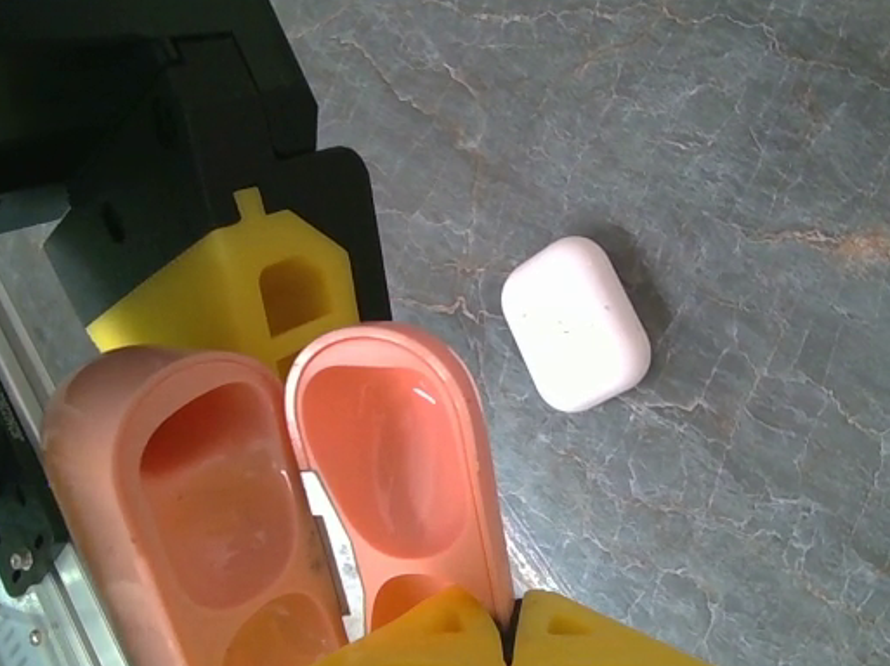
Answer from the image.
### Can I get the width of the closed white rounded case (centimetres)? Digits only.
4.3

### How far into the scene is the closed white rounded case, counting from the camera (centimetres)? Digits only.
23.7

